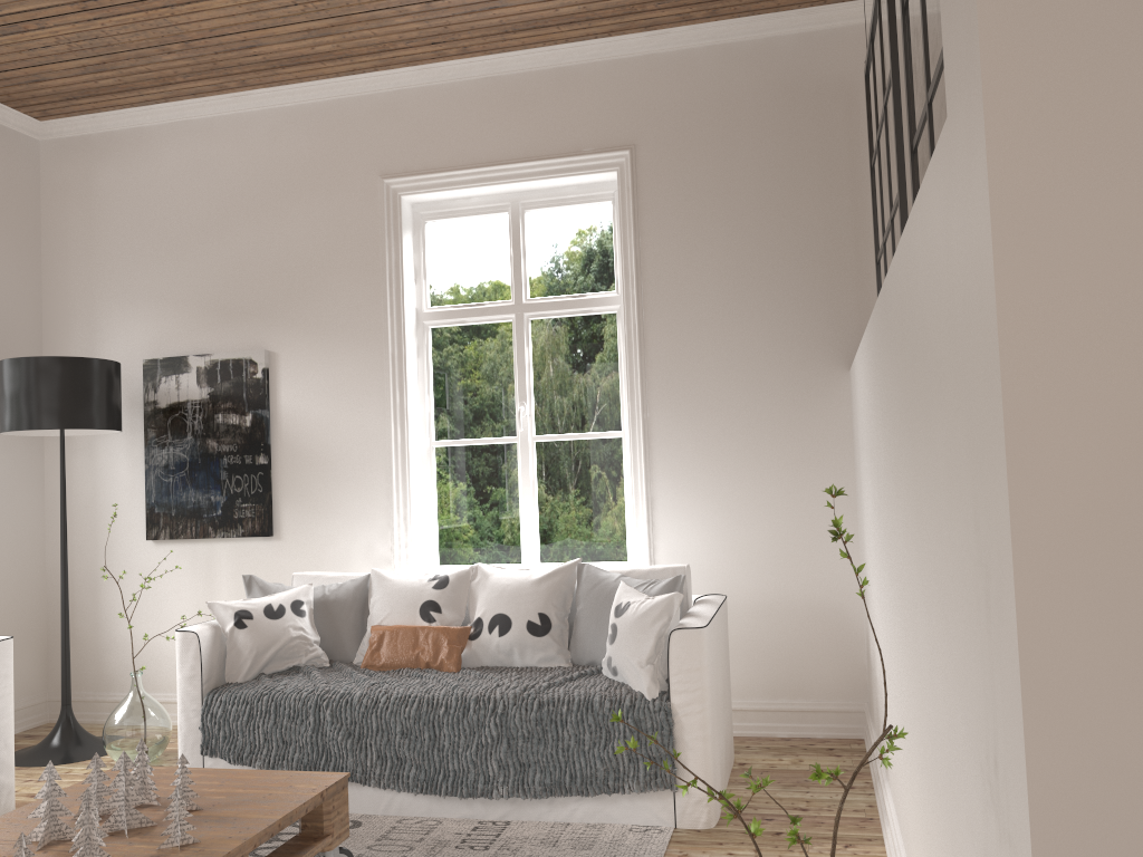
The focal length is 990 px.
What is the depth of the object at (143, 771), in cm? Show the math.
Endpoints: (140, 737), (152, 805)
Actual span ≈ 18.5 cm
Apparent span = √((152 - 140)² + (805 - 737)²) = 69 px
Depth = focal length × actual span / apparent span = 990 × 18.5 / 69 = 265.4 cm
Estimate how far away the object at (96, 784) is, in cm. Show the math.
Endpoints: (98, 755), (82, 808)
Actual span ≈ 14.4 cm
Apparent span = √((98 - 82)² + (808 - 755)²) = 55 px
Depth = focal length × actual span / apparent span = 990 × 14.4 / 55 = 259.2 cm
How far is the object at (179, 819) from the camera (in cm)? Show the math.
Endpoints: (177, 788), (177, 847)
Actual span ≈ 14.0 cm
Apparent span = 847 - 788 = 59 px
Depth = focal length × actual span / apparent span = 990 × 14.0 / 59 = 234.9 cm
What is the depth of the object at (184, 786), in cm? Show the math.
Endpoints: (179, 755), (195, 811)
Actual span ≈ 15.1 cm
Apparent span = √((195 - 179)² + (811 - 755)²) = 58 px
Depth = focal length × actual span / apparent span = 990 × 15.1 / 58 = 257.7 cm
